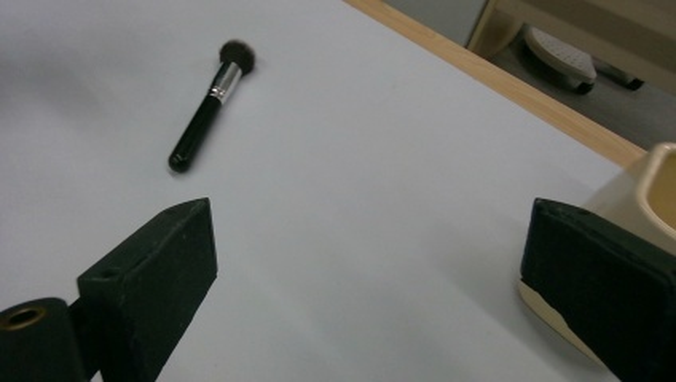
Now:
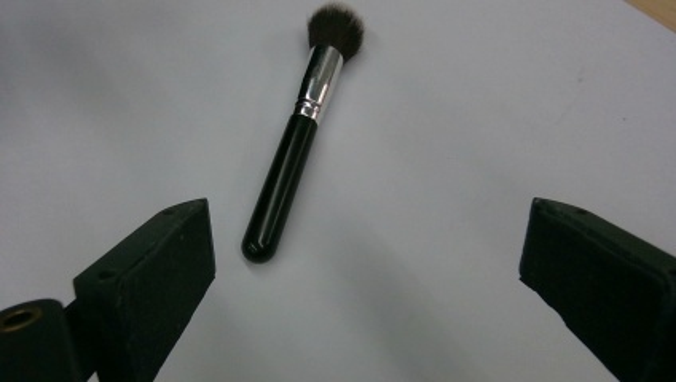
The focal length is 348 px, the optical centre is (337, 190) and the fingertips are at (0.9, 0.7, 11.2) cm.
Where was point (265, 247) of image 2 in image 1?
[184, 160]
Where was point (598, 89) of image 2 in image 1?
[405, 92]
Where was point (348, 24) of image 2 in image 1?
[243, 50]
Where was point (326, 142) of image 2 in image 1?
[229, 115]
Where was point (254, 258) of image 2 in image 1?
[176, 166]
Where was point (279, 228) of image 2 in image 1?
[194, 150]
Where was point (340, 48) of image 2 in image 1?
[239, 64]
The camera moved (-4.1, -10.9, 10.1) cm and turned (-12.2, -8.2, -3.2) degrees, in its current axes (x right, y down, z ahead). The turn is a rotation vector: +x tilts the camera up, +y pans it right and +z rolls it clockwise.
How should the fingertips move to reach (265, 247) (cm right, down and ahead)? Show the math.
Same point in image 1: (184, 160)
Lens distortion: small
Without the rotation = (184, 160) rotated by (12.2, 8.2, 3.2) degrees = (239, 79)
Parallax in y = 79 - 247 = -168 px
Pixels from centre = 79 - 190 = -111 px
Depth = (focal length × move down - pixels from centre × move ahead) / parallax = (348 × (-10.9) - (-111) × 10.1) / (-168) = (-3793.2 - (-1121.1)) / (-168) = -2672.1 / (-168) = 15.9 cm
Right of the camera = (x - centre x) × depth / focal length = (265 - 337) × 15.9 / 348 = -3.3 cm
Down from the camera = (y - centre y) × depth / focal length = (247 - 190) × 15.9 / 348 = 2.6 cm
Offset = (right, down, depth) - fingertips = (-3.3, 2.6, 15.9) - (0.9, 0.7, 11.2) = (-4.2, 1.9, 4.7) cm
If I closed now, would that point be between the fingertips? no
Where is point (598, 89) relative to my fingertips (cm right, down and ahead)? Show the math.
Same point in image 1: (405, 92)
Lens distortion: small
Without the rotation = (405, 92) rotated by (12.2, 8.2, 3.2) degrees = (476, 5)
Parallax in x = 476 - 598 = -122 px
Pixels from centre = 476 - 337 = 139 px
Depth = (focal length × move right - pixels from centre × move ahead) / parallax = (348 × (-4.1) - 139 × 10.1) / (-122) = (-1426.8 - 1403.9) / (-122) = -2830.7 / (-122) = 23.2 cm
Right of the camera ≈ 17.6 cm
Down from the camera ≈ -6.8 cm
Offset = (right, down, depth) - fingertips = (17.6, -6.8, 23.2) - (0.9, 0.7, 11.2) = (16.7, -7.5, 12.0) cm
If I closed now, would that point be between the fingertips? no
